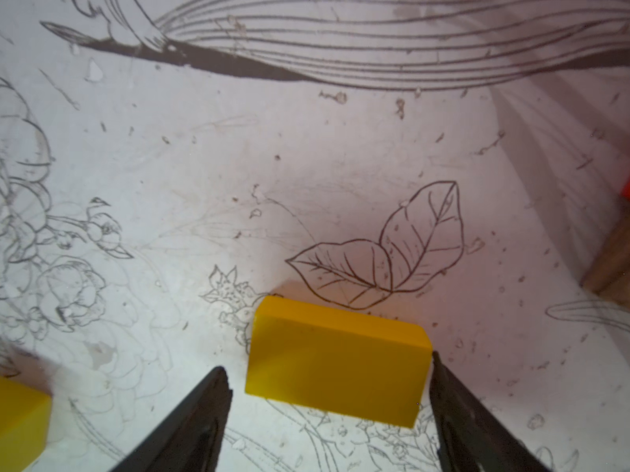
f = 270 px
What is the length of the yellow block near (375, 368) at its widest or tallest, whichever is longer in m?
0.060
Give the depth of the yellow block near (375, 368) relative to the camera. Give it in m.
0.089
